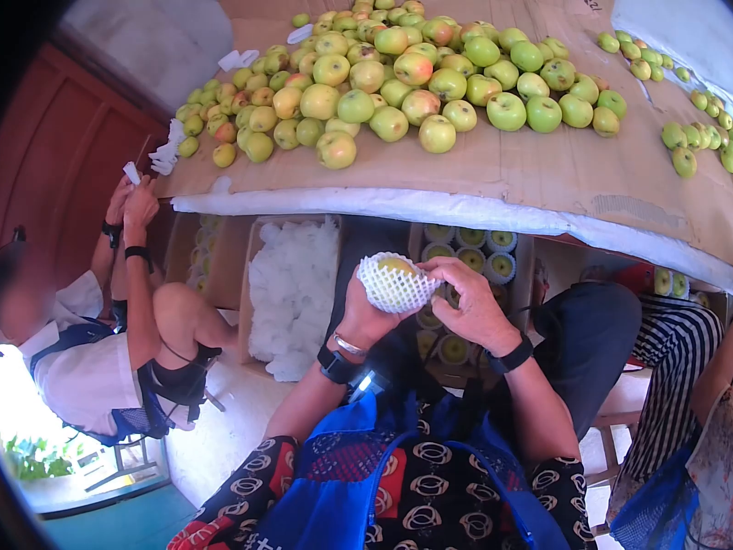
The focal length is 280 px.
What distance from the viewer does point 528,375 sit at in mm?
278

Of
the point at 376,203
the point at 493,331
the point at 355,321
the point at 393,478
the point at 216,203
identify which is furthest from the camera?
the point at 216,203

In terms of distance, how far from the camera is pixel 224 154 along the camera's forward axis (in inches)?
20.94

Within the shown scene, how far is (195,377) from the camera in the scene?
64.7cm

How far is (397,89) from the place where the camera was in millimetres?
405

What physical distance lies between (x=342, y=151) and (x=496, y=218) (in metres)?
0.257

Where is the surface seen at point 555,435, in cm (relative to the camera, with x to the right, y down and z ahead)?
(22.6, 19.7, 24.4)

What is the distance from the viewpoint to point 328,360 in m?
0.344

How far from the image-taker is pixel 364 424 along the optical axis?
269 millimetres

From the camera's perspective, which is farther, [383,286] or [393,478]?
[383,286]

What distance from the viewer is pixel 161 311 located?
47.1cm

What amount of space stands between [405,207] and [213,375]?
0.985 metres

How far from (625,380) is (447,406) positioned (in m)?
0.750

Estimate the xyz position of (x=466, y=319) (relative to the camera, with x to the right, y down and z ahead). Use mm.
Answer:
(114, 52, 307)

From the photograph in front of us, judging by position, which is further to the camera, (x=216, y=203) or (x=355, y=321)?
(x=216, y=203)

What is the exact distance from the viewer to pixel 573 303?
325mm

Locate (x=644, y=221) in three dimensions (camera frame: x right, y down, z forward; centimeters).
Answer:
(45.5, -9.8, 28.7)

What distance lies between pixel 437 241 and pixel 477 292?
16.41 inches

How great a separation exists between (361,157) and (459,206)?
7.32 inches

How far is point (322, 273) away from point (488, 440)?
0.535 m

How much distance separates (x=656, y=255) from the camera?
10.94 inches

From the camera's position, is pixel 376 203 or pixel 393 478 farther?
pixel 376 203

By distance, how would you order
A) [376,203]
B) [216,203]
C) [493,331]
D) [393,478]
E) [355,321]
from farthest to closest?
[216,203] → [376,203] → [355,321] → [493,331] → [393,478]
